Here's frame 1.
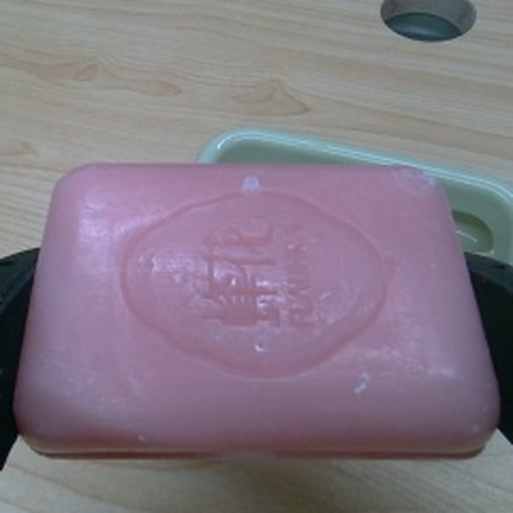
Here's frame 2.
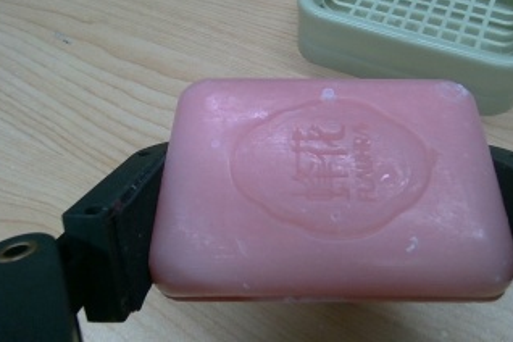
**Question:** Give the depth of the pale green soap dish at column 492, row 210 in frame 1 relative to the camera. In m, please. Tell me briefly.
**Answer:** Roughly 0.163 m from the viewpoint.

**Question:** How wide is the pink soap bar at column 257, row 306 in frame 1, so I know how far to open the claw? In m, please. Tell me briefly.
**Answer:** 0.047 m, roughly.

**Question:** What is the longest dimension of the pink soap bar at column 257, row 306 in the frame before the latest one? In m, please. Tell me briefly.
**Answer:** It measures roughly 0.071 m.

